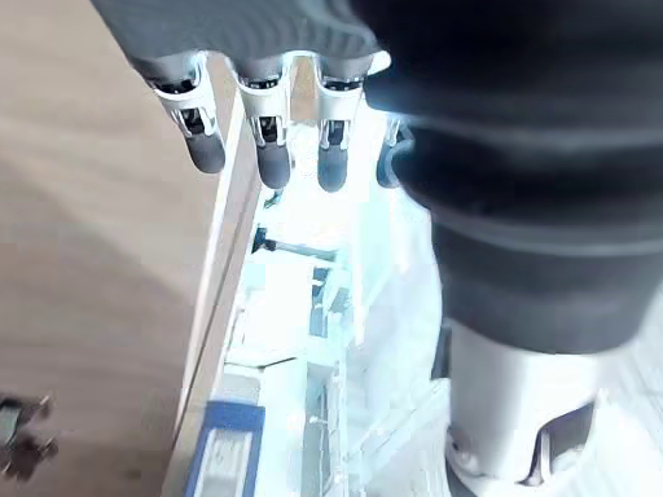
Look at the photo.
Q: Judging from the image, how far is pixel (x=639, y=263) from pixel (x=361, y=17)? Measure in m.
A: 0.060 m.
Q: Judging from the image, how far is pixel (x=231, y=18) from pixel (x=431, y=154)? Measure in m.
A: 0.043 m.
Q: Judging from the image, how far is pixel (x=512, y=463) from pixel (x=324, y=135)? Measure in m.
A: 0.140 m.
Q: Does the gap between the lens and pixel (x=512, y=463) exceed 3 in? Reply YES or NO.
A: YES.
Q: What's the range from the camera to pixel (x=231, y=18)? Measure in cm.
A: 7.0 cm.
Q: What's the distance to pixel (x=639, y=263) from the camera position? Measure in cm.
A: 6.7 cm.
